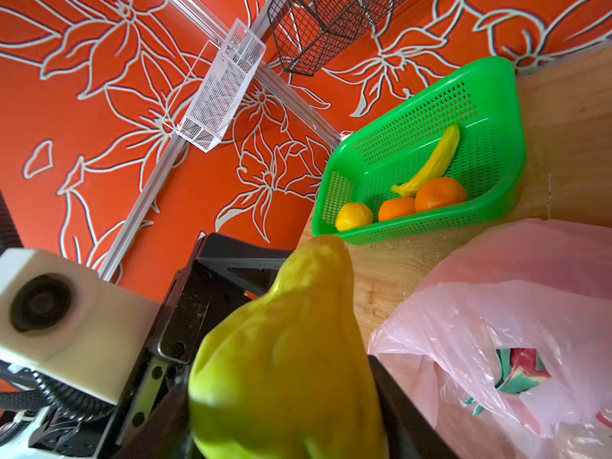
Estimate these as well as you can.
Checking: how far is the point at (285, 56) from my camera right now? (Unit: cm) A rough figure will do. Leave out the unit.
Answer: 66
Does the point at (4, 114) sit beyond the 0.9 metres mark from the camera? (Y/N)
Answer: N
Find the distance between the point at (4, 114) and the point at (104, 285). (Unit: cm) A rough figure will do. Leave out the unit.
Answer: 64
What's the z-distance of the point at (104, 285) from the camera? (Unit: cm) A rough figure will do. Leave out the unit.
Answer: 12
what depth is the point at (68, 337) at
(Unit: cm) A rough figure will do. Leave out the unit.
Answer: 10
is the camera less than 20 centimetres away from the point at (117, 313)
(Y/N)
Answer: Y
